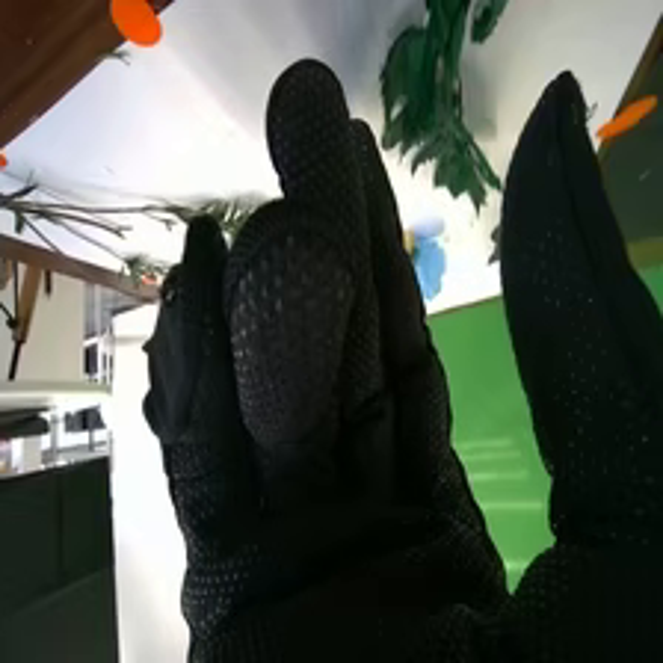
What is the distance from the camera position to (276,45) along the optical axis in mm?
112

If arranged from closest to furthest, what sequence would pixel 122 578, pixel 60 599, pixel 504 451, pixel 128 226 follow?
pixel 128 226, pixel 60 599, pixel 504 451, pixel 122 578

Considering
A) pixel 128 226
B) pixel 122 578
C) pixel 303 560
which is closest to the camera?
pixel 303 560

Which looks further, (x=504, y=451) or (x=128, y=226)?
(x=504, y=451)

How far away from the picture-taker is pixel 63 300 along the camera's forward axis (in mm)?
1863

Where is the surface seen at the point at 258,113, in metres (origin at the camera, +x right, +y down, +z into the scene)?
(-0.031, -0.049, 0.134)

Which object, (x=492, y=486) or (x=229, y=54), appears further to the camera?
(x=492, y=486)

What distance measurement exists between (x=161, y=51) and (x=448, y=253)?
237 millimetres

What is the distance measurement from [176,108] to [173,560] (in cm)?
324.5

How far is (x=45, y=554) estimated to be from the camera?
724mm

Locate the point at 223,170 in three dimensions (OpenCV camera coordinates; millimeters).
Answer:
(-53, -43, 160)

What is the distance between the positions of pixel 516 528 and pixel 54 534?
3.991 ft

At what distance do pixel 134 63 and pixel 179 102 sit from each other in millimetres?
17

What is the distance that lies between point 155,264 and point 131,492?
3388 mm

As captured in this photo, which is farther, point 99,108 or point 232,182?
point 232,182

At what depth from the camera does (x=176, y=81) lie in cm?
11.8

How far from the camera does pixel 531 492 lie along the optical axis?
39.54 inches

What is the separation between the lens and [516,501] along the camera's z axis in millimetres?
1016

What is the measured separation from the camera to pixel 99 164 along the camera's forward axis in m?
0.15

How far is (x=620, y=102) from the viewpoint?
15.2cm

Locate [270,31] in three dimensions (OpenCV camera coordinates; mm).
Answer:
(-21, -54, 108)

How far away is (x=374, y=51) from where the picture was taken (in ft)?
0.39

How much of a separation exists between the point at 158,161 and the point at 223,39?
0.06m
